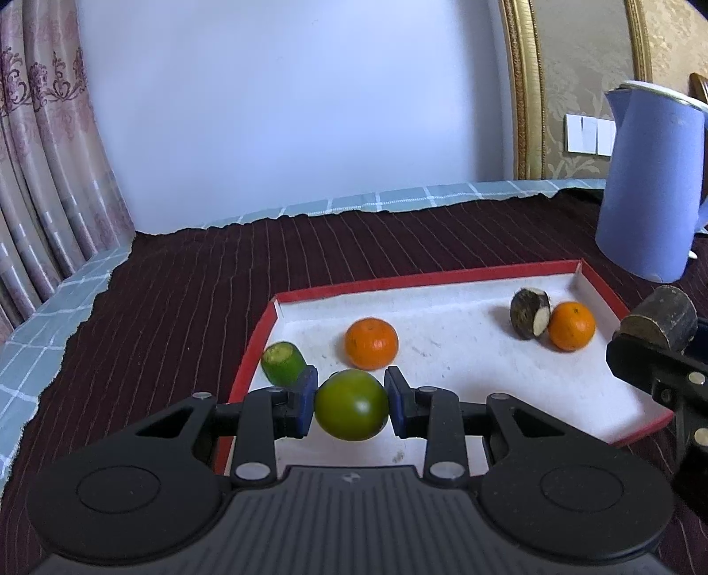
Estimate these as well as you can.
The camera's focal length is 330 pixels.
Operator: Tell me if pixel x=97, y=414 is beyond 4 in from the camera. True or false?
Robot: true
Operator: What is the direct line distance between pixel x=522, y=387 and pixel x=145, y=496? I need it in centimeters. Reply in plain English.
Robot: In the real scene, pixel x=522, y=387 and pixel x=145, y=496 are separated by 24.2 cm, point to point.
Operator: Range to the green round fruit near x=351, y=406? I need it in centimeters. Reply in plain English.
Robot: Seen from the camera, the green round fruit near x=351, y=406 lies at a depth of 11.7 cm.
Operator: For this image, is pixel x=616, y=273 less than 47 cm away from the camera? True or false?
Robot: true
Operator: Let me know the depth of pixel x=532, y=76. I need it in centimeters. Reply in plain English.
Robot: In camera coordinates, pixel x=532, y=76 has a depth of 51.1 cm.
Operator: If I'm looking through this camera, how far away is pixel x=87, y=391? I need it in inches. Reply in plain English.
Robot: Measured from the camera, pixel x=87, y=391 is 10.9 in away.
